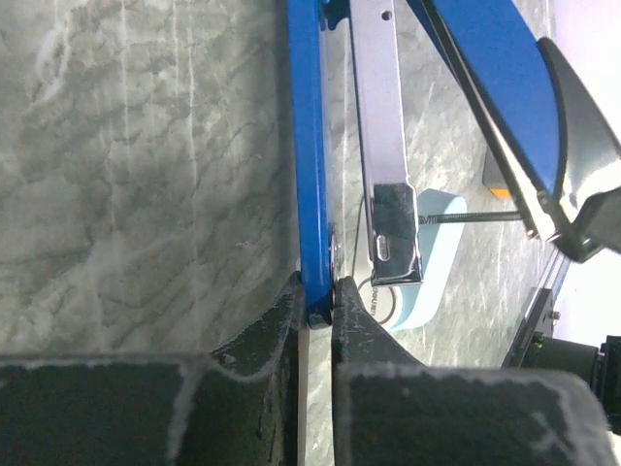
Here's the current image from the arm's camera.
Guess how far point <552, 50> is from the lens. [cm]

~11.6 cm

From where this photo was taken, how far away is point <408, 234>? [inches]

~5.1 in

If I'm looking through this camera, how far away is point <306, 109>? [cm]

~12.6 cm

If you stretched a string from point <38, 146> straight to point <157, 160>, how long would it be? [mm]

~28 mm

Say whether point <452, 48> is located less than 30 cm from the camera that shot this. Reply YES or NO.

YES

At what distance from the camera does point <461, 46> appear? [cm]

~11.6 cm

